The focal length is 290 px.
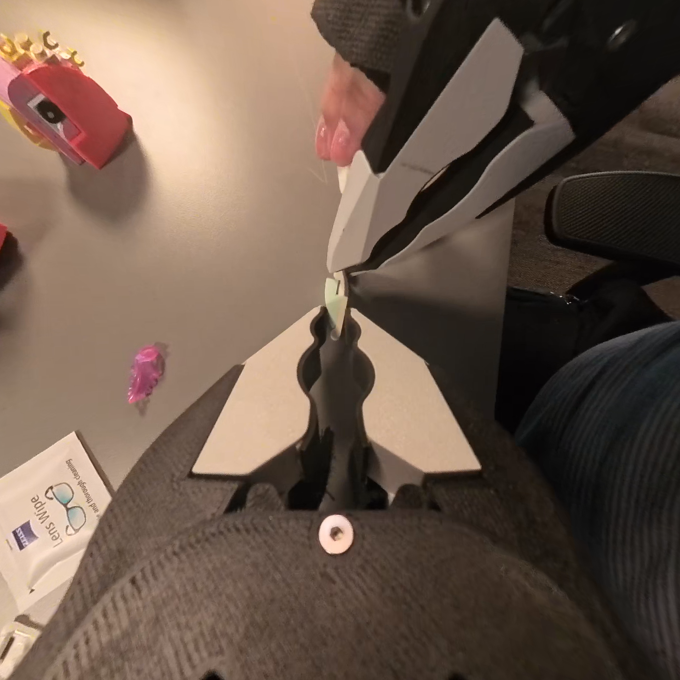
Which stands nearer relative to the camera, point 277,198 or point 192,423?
point 192,423

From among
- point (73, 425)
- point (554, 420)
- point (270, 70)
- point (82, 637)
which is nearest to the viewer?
point (82, 637)

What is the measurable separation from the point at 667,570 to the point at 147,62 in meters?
0.375

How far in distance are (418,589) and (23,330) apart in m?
0.200

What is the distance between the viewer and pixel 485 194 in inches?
4.45

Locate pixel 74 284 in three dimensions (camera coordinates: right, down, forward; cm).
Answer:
(-13.7, -2.9, 14.7)

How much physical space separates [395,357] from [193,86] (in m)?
0.203

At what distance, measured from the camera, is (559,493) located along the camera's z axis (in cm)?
17.8

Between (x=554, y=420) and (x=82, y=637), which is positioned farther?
(x=554, y=420)

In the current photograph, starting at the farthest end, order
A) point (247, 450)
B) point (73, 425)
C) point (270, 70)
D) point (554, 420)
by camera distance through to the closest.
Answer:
point (554, 420) > point (270, 70) > point (73, 425) > point (247, 450)

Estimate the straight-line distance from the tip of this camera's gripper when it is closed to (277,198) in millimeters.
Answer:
76

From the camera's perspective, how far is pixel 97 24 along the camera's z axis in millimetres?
172

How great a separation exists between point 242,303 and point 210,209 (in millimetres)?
57

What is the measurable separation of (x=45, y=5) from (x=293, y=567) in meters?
0.317

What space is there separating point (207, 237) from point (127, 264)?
0.043 metres

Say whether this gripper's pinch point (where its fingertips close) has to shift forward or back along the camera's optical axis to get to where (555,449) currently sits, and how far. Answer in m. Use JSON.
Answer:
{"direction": "forward", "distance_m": 0.041}

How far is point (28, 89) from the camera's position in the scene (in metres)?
0.124

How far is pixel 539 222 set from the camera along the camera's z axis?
3.084 feet

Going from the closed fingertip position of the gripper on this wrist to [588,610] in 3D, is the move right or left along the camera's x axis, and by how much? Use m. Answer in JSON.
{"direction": "right", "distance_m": 0.039}

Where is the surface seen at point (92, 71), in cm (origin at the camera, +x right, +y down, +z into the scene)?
(-14.4, -15.6, 16.6)

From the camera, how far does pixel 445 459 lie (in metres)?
0.067

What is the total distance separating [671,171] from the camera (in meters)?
0.989

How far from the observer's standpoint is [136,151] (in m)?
0.161

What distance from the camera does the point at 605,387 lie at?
191 millimetres

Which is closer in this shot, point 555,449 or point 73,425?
point 73,425

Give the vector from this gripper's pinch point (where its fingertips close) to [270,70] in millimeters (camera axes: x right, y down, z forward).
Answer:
(-43, -151, 24)

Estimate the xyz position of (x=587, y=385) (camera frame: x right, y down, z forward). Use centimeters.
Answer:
(17.5, 3.2, 20.2)
